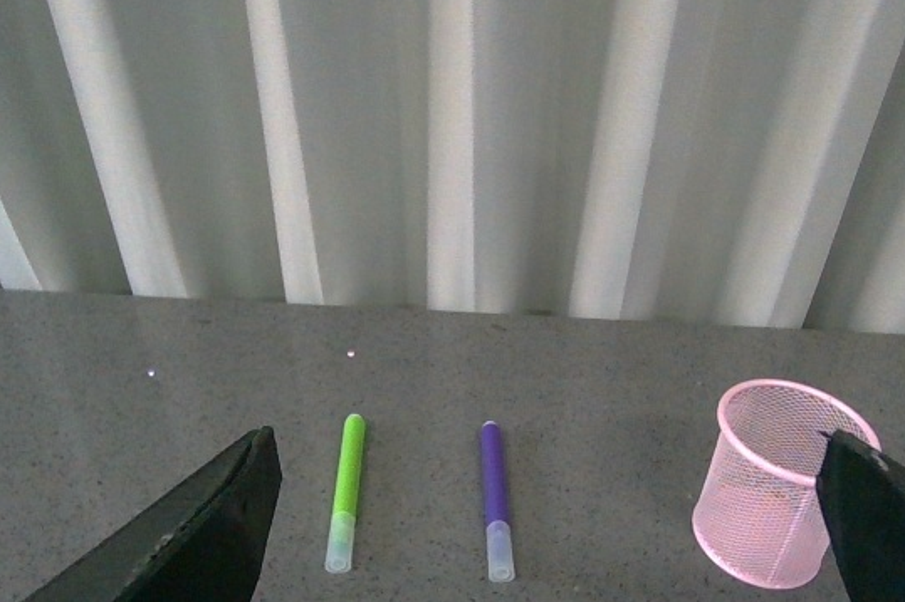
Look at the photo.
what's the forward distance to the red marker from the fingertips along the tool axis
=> not in the image
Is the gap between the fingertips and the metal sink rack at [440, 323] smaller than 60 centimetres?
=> no metal sink rack in this image
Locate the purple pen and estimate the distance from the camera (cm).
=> [494, 498], 45.1 centimetres
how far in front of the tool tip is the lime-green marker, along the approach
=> 25.2 centimetres
